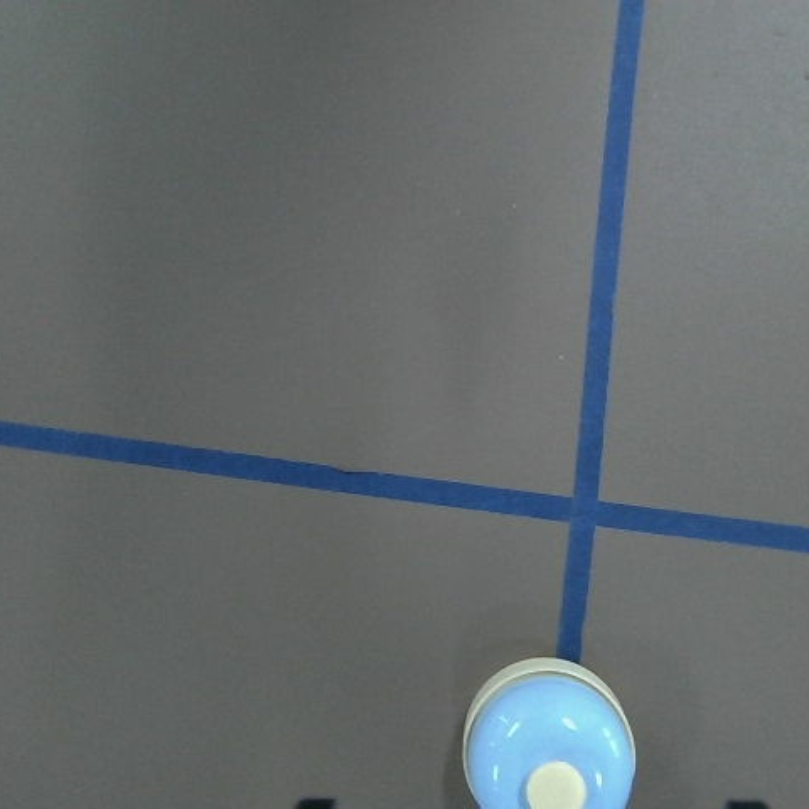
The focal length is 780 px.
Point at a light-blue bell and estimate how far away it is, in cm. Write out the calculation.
Location: (546, 742)
Edges: (464, 733), (631, 733)
Span in the image = 631 - 464 = 167 px
True span ~ 5.9 cm
Distance from the camera = focal length * true span / span in the image = 780 * 5.9 / 167 = 27.6 cm
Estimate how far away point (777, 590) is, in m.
0.30
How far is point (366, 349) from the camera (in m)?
0.31
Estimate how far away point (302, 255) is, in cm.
31.5
